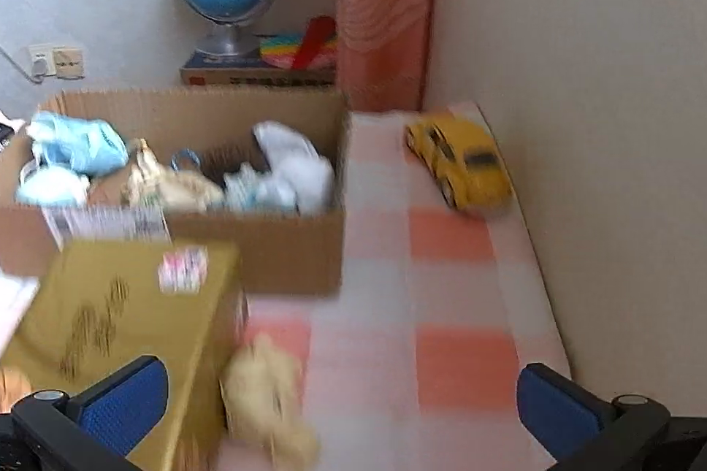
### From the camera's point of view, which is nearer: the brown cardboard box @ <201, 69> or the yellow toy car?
The yellow toy car

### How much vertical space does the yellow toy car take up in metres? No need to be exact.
About 0.04 meters

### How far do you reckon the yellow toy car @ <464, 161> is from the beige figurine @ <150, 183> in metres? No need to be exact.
About 0.21 meters

